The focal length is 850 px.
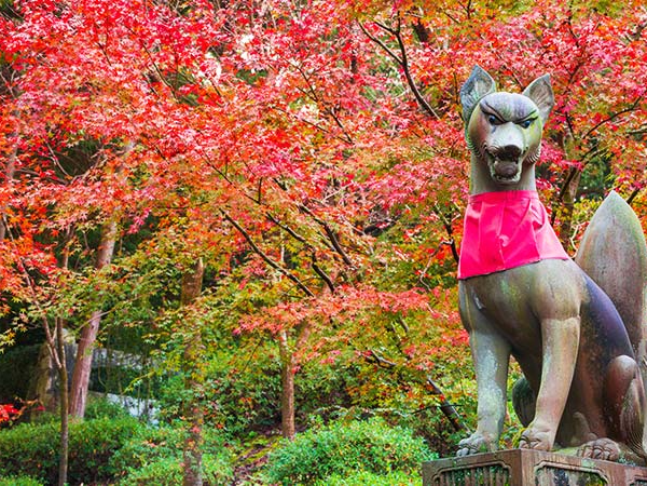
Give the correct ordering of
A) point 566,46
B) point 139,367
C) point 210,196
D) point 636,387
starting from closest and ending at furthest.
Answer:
point 636,387 < point 566,46 < point 210,196 < point 139,367

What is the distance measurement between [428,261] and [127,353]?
11.8 meters

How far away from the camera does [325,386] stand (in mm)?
14289

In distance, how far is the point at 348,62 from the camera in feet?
36.2

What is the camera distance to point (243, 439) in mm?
15006

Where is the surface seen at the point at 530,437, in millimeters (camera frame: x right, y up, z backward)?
(817, -771, -3368)

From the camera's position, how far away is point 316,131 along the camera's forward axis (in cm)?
1001

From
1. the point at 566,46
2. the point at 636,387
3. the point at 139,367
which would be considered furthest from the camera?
the point at 139,367

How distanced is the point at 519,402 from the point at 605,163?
1207 centimetres

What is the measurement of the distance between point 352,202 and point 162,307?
17.6ft

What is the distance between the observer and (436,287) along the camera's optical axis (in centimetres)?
856

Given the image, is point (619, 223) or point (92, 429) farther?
point (92, 429)

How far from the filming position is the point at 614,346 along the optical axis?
12.1 ft

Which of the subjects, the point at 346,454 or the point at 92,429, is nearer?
the point at 346,454

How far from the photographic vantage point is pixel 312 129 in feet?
32.6

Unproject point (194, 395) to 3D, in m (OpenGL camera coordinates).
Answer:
(-1.58, -1.87, -10.42)

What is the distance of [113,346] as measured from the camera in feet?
60.9

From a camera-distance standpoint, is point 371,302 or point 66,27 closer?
point 371,302

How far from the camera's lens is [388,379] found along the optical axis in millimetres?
8681

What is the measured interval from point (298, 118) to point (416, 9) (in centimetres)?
175

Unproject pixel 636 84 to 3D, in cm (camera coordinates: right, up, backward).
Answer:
(256, 129, -696)

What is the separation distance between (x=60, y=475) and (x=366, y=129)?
7.24 metres

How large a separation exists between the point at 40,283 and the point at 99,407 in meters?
4.11
